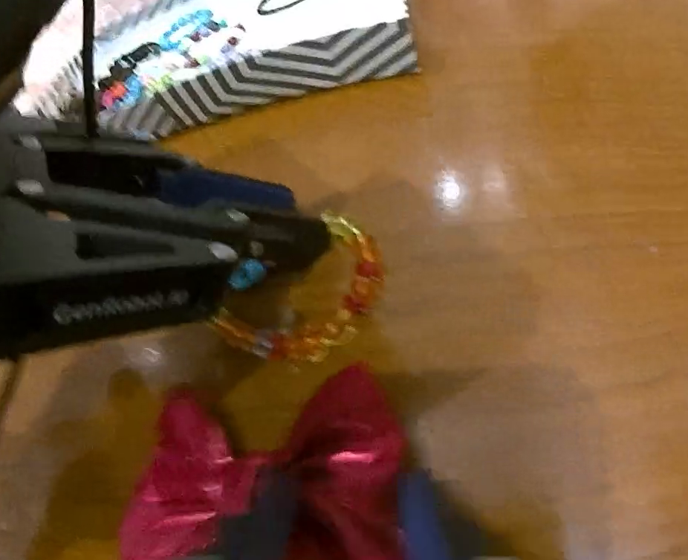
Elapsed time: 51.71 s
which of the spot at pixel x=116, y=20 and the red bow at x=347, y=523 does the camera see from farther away the spot at pixel x=116, y=20
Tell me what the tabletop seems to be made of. Wood, or a wood-look finish
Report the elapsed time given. The elapsed time is 51.71 s.
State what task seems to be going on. Robotic grippers seem to be handling small accessories, such as a beaded bracelet and a bow, on a table.
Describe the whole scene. A black robotic gripper reaches in from the left over a shiny brown wooden surface, next to a beaded bracelet in orange, red and yellow. A shiny red bow is at the bottom of the view, with dark gripper-like tips overlapping it. At the top left is an item with a grey and black chevron pattern and a pile of colorful beaded pieces.
